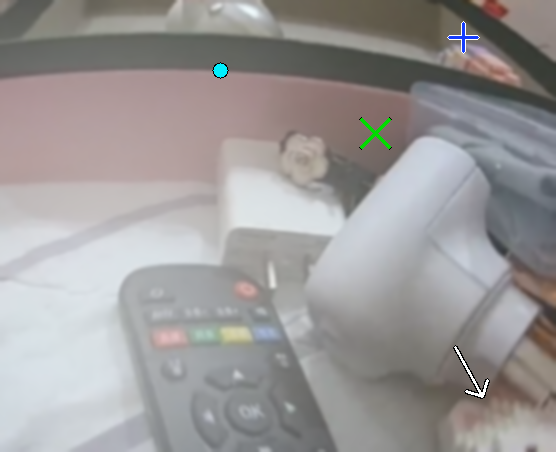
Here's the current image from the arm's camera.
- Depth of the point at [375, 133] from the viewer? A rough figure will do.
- Looks like 183 millimetres.
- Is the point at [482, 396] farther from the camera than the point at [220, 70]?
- No
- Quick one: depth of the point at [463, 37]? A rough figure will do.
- Around 337 millimetres.
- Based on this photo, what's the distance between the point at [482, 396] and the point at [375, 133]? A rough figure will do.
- About 103 millimetres.
